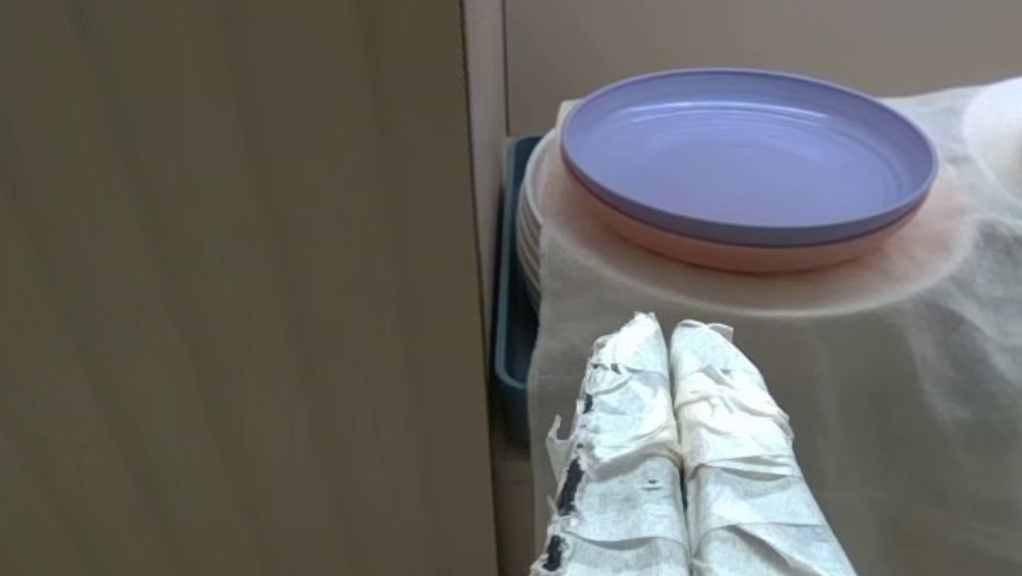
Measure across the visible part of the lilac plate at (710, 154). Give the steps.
True size ~ 19.9 cm
Edge pixels: (562, 145), (936, 170)
Size in pixels = sqrt((936 - 562)**2 + (170 - 145)**2) = 375 px
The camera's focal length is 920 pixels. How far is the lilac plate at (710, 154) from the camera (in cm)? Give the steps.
Depth = focal length * true size / size in pixels = 920 * 19.9 / 375 = 48.8 cm
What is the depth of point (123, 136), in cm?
31.1
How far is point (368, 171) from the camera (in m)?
0.322
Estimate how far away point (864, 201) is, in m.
0.485
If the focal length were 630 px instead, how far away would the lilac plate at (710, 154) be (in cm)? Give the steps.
Depth = focal length * true size / size in pixels = 630 * 19.9 / 375 = 33.4 cm
